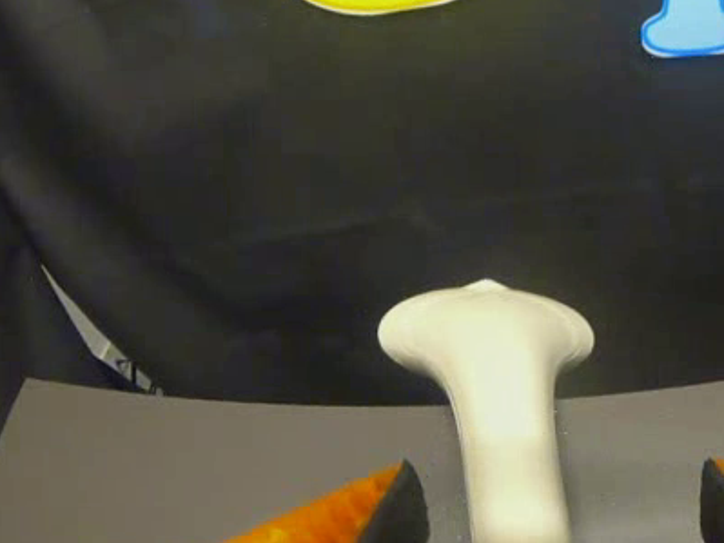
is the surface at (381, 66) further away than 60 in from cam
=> nope
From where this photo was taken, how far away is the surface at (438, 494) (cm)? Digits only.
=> 25.7
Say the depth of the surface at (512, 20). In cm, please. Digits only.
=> 55.2
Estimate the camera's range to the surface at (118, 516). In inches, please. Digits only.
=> 11.5
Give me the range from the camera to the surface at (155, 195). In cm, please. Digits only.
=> 73.8
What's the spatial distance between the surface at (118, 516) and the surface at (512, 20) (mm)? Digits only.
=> 599
